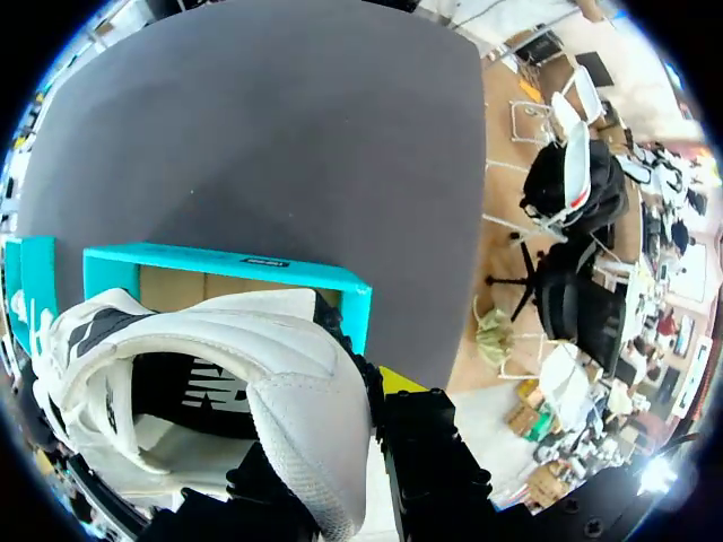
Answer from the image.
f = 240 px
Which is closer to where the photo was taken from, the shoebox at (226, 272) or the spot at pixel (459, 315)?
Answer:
shoebox at (226, 272)
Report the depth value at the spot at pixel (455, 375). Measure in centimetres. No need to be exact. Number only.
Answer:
137
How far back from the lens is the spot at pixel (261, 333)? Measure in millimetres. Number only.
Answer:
78
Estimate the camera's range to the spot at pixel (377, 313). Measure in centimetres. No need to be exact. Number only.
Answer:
38
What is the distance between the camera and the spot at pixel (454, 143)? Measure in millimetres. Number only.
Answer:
362
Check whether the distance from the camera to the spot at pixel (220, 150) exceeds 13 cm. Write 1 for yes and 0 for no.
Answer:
1
